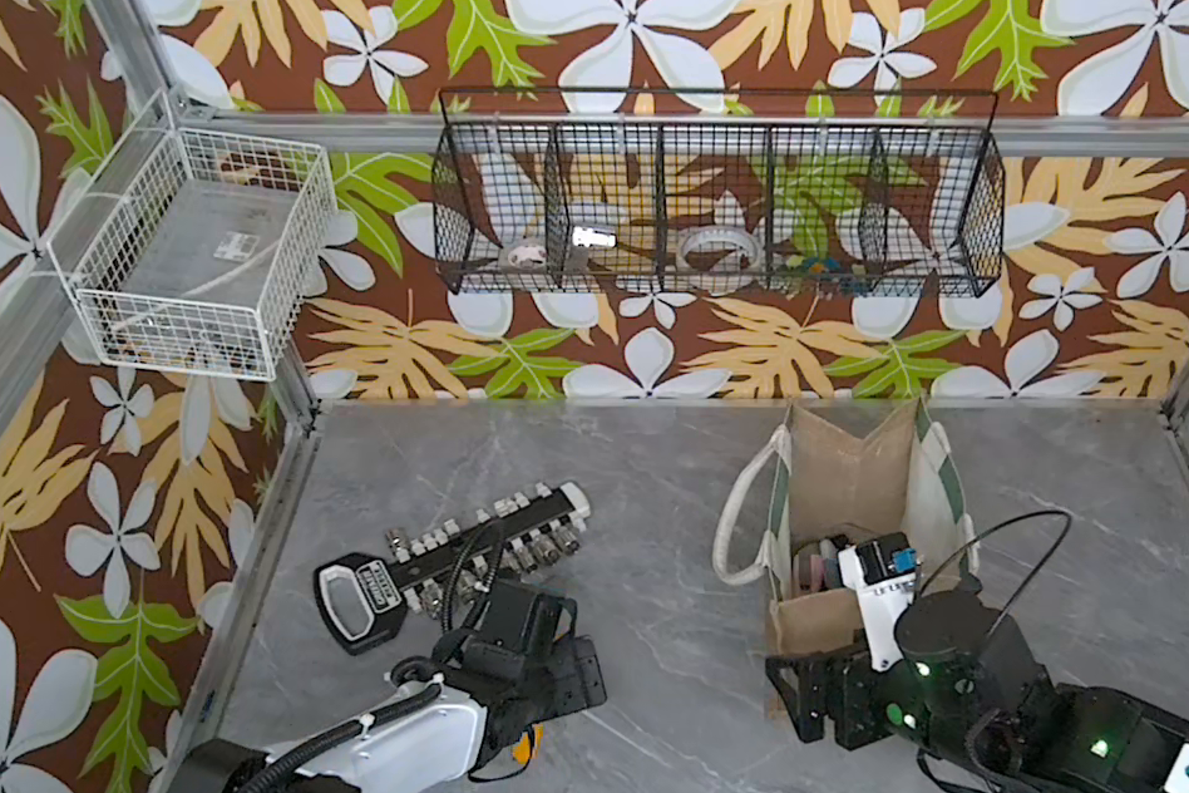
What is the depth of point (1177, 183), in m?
1.010
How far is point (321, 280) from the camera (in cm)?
111.2
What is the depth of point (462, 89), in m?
0.917
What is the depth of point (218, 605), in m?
1.082
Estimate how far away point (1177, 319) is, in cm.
115.8
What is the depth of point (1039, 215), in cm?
103.9
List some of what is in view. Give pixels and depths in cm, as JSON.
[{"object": "black wire basket", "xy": [593, 191], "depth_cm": 99.7}]
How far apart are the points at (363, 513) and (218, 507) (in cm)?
15.8
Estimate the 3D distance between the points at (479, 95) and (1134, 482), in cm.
88.8
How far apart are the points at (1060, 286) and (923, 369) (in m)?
0.194
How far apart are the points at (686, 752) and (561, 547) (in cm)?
28.4
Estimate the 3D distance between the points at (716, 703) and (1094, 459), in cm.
59.8
